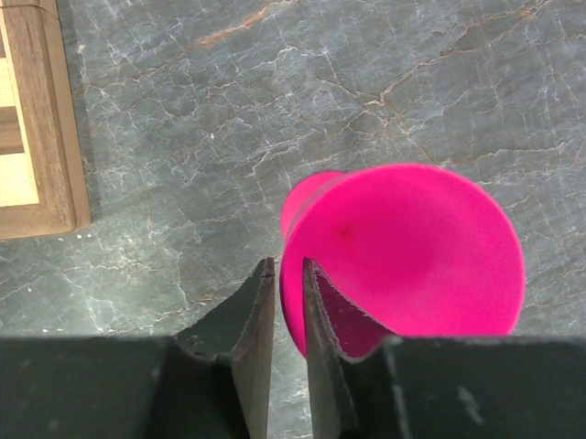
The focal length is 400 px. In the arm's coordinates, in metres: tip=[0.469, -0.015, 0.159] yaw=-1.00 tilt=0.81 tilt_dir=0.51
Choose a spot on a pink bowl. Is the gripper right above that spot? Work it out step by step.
Pink bowl: pixel (403, 229)
Where the gripper would land: (288, 266)
Gap right in the picture ≈ 0.046 m
Gap up in the picture ≈ 0.013 m
Picture right, in the arm's axes = (cos(yaw), sin(yaw)) = (cos(-1.00), sin(-1.00)) = (0.540, -0.841)
Picture up, in the arm's axes = (-sin(yaw), cos(yaw)) = (0.841, 0.540)
Move = gap right × picture right + gap up × picture up = 0.046 × (0.540, -0.841) + 0.013 × (0.841, 0.540) = (0.036, -0.032) m
Target = tip + move = (0.469, -0.015) + (0.036, -0.032) = (0.505, -0.047) m
Distance to move = √(0.036² + (-0.032)²) = 0.048 m
Lined up (within 0.02 m)? 0.048 ≥ 0.02, so no
